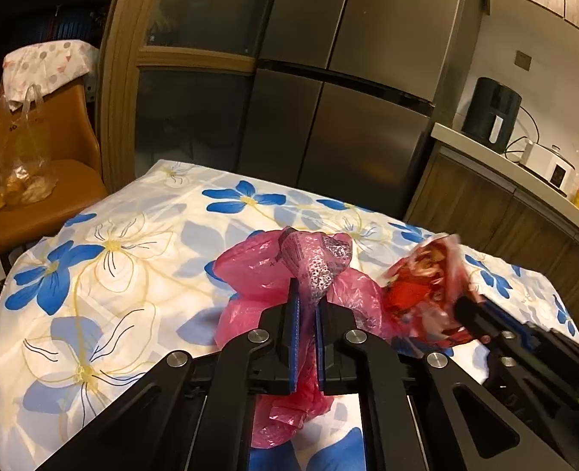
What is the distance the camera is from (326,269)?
0.358 feet

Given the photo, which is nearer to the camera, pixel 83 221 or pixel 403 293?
pixel 403 293

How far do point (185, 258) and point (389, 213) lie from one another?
0.723 m

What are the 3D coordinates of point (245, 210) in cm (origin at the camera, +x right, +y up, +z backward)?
(-4.9, 2.7, -28.7)

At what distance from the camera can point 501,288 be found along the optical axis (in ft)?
0.881

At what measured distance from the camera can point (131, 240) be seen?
197mm

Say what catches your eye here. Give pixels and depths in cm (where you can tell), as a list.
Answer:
- crumpled pink plastic bag [258,274]: 11.6 cm
- orange chair [77,188]
- steel fridge [354,78]: 67.7 cm
- red bag [426,288]: 13.7 cm
- flower-print tablecloth [117,250]: 18.2 cm
- printed purple wrapper [319,260]: 11.0 cm

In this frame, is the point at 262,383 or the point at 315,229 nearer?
the point at 262,383

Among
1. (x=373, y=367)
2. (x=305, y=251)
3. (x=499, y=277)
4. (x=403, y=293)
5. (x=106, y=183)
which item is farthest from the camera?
(x=106, y=183)

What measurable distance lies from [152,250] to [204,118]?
94.0 cm

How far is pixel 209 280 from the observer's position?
18.6 centimetres

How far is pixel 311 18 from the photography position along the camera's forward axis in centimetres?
67.1

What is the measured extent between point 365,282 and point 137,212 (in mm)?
228

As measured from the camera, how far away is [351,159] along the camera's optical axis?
0.790 m

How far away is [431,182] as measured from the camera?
2.503ft

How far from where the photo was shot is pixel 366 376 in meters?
0.062

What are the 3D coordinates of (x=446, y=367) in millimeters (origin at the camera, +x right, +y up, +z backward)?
(44, -39, -58)

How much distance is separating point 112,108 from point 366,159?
0.841 metres
